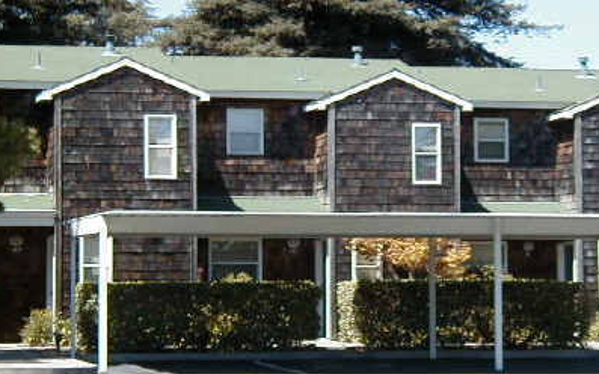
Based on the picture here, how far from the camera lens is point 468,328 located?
28686 millimetres

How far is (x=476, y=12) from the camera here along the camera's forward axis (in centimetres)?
5269

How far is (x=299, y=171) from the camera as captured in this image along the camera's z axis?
34.3 meters

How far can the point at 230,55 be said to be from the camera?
50.7 m

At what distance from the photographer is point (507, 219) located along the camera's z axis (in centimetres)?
2486

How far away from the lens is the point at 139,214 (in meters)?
23.1

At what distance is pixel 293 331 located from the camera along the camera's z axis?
90.2 feet

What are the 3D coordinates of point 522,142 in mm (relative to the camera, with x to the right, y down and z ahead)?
(5524, -1100, 35145)

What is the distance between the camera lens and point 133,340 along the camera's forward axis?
26675mm

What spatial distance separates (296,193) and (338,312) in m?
3.97

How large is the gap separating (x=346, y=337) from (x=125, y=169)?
6125 mm

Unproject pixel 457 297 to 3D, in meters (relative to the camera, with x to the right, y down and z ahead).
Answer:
(3.18, 2.23, 28.62)

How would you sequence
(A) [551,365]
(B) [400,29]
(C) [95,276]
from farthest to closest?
(B) [400,29] > (C) [95,276] > (A) [551,365]

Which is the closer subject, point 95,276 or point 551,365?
point 551,365

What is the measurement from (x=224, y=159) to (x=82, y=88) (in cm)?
409

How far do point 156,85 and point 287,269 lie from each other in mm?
5487

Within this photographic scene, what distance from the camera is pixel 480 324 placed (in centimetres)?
2881

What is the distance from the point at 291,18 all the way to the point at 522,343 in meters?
24.7

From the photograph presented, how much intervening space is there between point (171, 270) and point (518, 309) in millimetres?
7875

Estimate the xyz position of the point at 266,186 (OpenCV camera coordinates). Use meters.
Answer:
(-0.79, -0.02, 33.96)

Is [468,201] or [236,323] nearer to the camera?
[236,323]

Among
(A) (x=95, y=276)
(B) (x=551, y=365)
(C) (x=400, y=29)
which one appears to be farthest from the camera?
(C) (x=400, y=29)

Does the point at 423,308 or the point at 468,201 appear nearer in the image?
the point at 423,308
